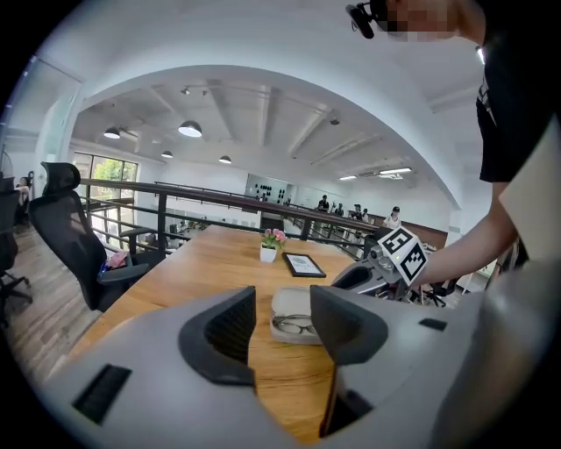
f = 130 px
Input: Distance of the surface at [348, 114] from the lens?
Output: 1.13 meters
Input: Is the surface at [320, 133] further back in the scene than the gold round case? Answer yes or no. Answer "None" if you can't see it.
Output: None
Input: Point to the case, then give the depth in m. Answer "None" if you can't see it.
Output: [294, 307], 0.29 meters
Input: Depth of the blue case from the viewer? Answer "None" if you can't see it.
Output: None
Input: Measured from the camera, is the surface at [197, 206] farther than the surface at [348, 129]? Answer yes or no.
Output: yes
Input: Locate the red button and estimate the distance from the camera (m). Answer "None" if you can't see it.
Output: None
